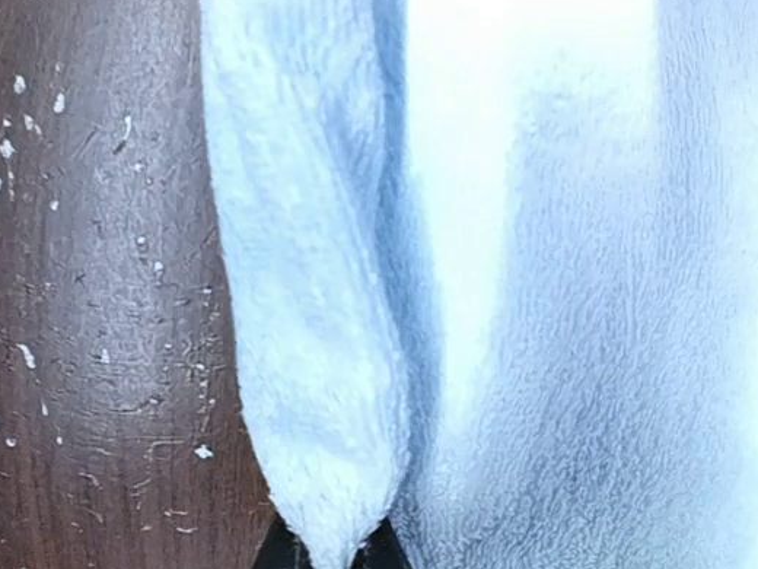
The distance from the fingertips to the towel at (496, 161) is 76 millimetres.
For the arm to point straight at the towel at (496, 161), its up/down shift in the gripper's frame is 67 millimetres up.
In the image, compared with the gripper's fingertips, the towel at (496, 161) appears higher.
